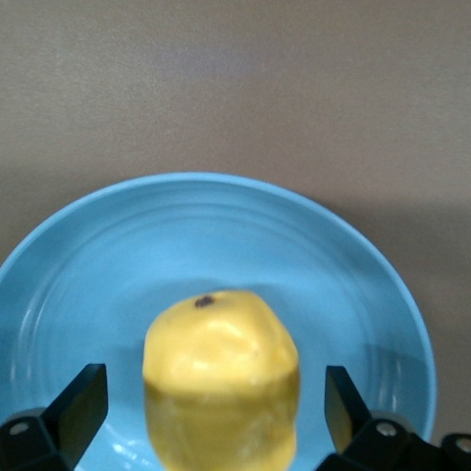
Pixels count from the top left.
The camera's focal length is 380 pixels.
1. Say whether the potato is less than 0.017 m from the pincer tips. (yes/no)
No
